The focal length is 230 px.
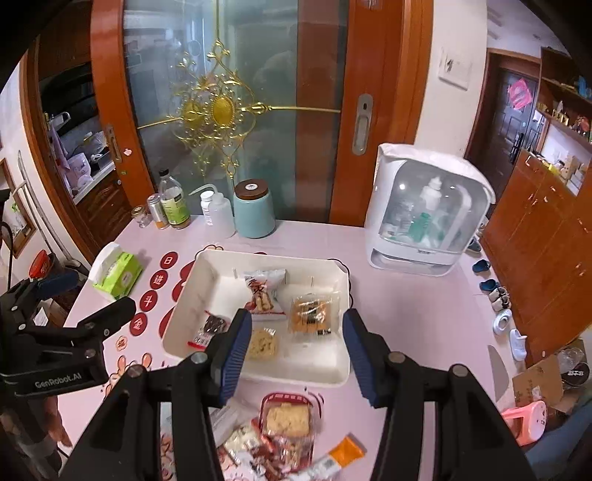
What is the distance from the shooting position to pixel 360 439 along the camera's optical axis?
0.286 meters

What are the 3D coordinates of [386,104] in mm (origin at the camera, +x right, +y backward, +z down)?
(207, -406, -347)

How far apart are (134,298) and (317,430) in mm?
519

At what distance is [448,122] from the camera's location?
392 millimetres

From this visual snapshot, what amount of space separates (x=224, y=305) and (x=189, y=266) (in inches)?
6.29

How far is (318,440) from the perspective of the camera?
29.0cm

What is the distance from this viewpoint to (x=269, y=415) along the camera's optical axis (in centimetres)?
30.2

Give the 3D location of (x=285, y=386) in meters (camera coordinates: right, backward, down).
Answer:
(-0.021, -0.360, 0.237)

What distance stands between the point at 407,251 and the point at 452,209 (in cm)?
14.0

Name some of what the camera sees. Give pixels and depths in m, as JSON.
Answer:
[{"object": "red-and-white packet", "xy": [263, 292], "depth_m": 0.434}, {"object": "white tray", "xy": [189, 287], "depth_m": 0.411}, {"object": "green tissue pack", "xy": [118, 272], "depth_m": 0.438}, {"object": "dark packet", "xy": [211, 328], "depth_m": 0.416}, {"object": "white cabinet", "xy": [426, 215], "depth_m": 0.432}, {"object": "pale cracker packet", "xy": [263, 342], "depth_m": 0.387}]

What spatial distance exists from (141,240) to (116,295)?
0.805 feet

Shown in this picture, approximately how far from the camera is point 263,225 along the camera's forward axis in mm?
592

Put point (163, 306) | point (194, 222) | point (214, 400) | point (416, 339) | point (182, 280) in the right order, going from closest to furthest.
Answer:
point (214, 400), point (416, 339), point (163, 306), point (182, 280), point (194, 222)

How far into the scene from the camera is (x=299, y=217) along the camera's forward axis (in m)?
0.723

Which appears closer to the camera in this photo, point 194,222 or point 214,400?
point 214,400

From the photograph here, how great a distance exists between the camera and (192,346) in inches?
15.40

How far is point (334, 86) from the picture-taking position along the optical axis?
416mm

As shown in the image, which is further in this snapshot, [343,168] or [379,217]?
[343,168]
